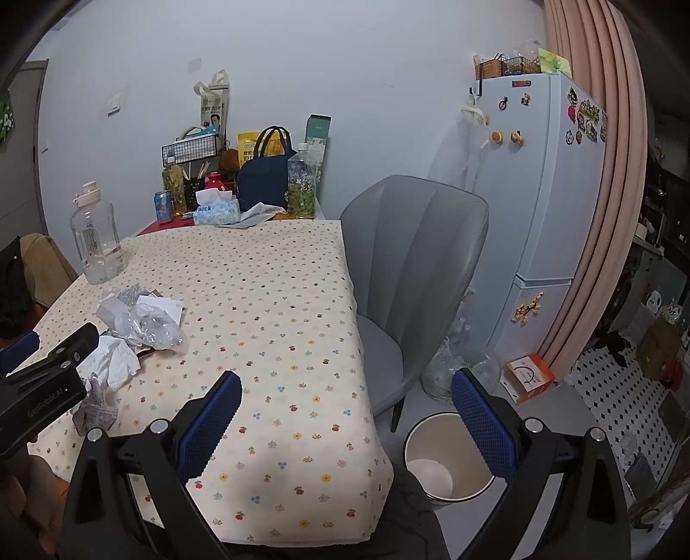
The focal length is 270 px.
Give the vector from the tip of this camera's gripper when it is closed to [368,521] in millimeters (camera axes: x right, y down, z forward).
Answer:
(19, 150, 28)

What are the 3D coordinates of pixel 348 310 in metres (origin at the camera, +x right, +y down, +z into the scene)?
(0.005, 0.023, 0.398)

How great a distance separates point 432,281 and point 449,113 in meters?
0.950

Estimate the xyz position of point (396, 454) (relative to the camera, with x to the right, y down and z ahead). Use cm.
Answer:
(20.0, 61.0, 87.0)

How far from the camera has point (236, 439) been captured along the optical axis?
207 mm

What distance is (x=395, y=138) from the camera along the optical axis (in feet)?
3.410

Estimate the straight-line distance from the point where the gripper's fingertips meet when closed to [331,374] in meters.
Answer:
0.168

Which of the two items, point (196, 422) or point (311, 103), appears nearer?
point (196, 422)

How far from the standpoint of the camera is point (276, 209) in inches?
31.50

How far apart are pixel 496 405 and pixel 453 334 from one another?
121.1cm

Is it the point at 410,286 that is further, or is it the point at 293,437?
the point at 410,286

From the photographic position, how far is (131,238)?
0.633 meters

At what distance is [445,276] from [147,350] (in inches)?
23.18

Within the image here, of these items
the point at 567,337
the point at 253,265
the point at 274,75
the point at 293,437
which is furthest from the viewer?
the point at 567,337

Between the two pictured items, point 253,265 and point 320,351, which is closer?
point 320,351

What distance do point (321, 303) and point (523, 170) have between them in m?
0.953

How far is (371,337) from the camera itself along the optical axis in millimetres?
787

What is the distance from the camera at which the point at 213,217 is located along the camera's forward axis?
67.3 cm

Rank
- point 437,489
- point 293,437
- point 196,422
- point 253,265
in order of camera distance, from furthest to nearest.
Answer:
1. point 437,489
2. point 253,265
3. point 293,437
4. point 196,422

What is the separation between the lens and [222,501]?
0.152 meters

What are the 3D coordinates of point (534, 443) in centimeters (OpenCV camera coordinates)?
(5.5, 4.3, 5.3)

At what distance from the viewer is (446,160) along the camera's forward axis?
3.565 feet

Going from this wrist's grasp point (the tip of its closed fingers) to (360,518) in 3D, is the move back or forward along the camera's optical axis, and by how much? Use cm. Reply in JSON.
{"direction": "forward", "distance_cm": 2.5}

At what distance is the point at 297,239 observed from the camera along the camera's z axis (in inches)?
24.41

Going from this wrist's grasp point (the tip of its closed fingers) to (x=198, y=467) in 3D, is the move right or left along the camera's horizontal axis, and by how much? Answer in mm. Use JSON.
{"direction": "left", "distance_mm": 49}

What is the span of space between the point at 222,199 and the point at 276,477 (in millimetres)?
744

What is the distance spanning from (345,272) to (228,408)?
1.433 feet
